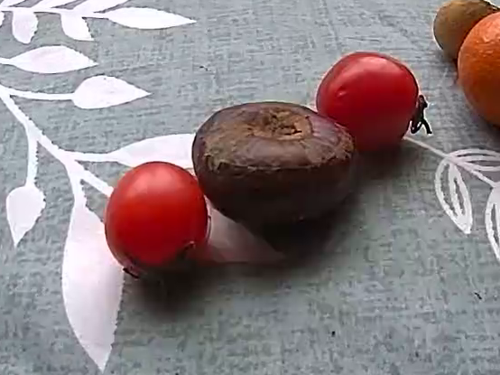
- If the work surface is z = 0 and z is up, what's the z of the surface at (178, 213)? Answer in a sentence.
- Measured up from the work surface, the surface at (178, 213) is at 1.8 centimetres.
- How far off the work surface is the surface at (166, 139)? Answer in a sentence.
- Measured up from the work surface, the surface at (166, 139) is at 0.0 centimetres.
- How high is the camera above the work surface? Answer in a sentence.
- The lens's height over the work surface is 11.1 centimetres.
